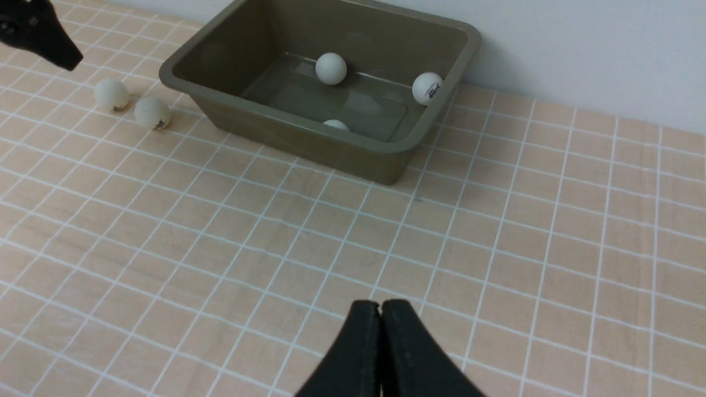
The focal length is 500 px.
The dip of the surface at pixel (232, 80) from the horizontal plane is 81°.
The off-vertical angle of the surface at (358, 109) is 89°.
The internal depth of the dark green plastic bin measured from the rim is 3.6 inches.
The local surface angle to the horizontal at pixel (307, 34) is 88°.
